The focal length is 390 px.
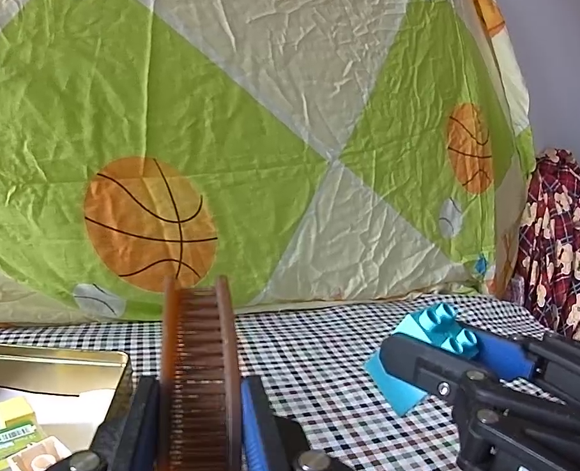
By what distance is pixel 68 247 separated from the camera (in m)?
0.382

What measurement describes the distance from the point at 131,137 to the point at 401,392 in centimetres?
37.3

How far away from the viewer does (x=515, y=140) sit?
0.749m

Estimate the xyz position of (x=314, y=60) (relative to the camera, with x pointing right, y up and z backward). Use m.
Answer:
(0.043, 0.236, -0.492)

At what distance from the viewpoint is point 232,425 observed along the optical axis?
102 mm

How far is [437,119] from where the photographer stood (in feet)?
1.979

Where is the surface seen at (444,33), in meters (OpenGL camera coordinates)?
(0.296, 0.365, -0.601)

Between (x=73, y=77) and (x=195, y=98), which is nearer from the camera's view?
(x=73, y=77)

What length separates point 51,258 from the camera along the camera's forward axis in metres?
0.378

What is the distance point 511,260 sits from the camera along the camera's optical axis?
781mm

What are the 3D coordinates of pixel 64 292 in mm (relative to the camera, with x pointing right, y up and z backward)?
(-263, -63, -401)

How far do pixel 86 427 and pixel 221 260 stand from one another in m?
0.265

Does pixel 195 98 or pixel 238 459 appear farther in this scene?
pixel 195 98

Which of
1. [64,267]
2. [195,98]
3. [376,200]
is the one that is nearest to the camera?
[64,267]

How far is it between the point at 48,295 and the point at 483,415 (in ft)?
1.501

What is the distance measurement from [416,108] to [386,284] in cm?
28.0

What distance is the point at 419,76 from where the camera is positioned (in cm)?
57.9

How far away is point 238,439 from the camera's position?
0.101 meters

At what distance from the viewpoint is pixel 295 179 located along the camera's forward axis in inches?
19.58

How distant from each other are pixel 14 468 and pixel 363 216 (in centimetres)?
50.4

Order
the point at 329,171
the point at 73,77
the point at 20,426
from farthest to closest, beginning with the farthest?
1. the point at 329,171
2. the point at 73,77
3. the point at 20,426

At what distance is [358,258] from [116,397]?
1.346 ft

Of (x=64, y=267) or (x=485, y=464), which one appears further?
(x=64, y=267)
